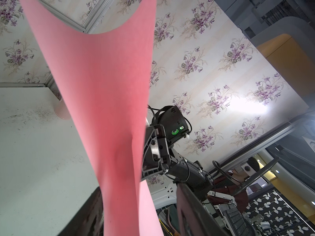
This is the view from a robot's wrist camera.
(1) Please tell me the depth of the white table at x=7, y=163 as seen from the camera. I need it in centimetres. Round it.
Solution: 39cm.
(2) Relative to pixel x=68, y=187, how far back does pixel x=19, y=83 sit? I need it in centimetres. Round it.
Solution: 10cm.
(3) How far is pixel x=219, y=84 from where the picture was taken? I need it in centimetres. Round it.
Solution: 71cm.
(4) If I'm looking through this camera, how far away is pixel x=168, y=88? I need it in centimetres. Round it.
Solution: 75cm.
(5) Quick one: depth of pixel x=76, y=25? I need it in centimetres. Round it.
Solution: 63cm.
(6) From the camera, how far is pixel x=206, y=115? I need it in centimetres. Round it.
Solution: 75cm.
